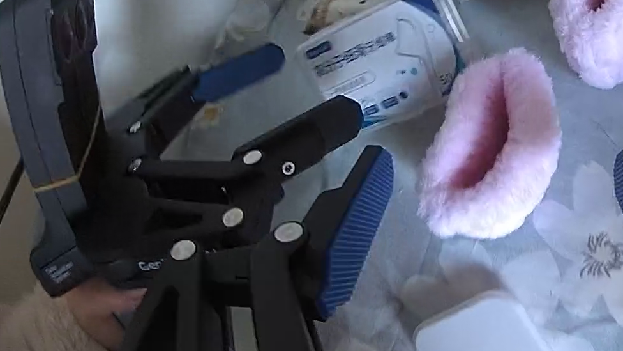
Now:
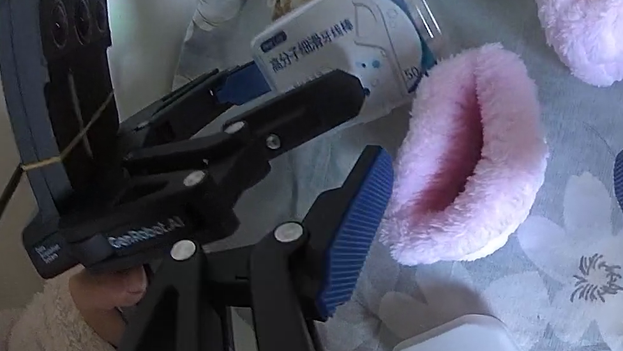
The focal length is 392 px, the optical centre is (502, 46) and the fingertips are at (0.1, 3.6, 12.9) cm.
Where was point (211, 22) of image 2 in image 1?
[242, 31]
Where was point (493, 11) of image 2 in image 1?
[510, 26]
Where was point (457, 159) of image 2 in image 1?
[486, 143]
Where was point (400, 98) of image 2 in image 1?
[434, 100]
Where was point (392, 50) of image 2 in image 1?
[430, 59]
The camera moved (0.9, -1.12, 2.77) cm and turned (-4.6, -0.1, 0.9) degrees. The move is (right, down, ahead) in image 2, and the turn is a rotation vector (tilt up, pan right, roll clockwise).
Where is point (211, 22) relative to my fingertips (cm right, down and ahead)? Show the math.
Same point in image 1: (242, 31)
Lens distortion: too large to triangulate
Estimated depth ≈ 22.3 cm
Right of the camera ≈ -20.8 cm
Down from the camera ≈ -1.7 cm
From the fingertips = (right, down, depth) - fingertips = (-20.8, -1.7, 22.3) - (0.1, 3.6, 12.9) = (-20.9, -5.3, 9.4) cm
Would closing now pinch that exact spot? no
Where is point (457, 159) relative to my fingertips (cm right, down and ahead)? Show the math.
Same point in image 1: (486, 143)
Lens distortion: small
Without the rotation = (486, 143) rotated by (4.6, 0.1, -0.9) degrees = (488, 110)
Shift in y = 110 - 159 = -49 px
Pixels from centre = 110 - 46 = 64 px
Depth = (focal length × move down - pixels from centre × move ahead) / shift = (392 × (-1.12) - 64 × 2.77) / (-49) = (-439.04 - 177.28) / (-49) = -616.32 / (-49) = 12.6 cm
Right of the camera ≈ -1.5 cm
Down from the camera ≈ 3.8 cm
From the fingertips = (right, down, depth) - fingertips = (-1.5, 3.8, 12.6) - (0.1, 3.6, 12.9) = (-1.6, 0.2, -0.3) cm
Would closing now pinch that exact spot? yes
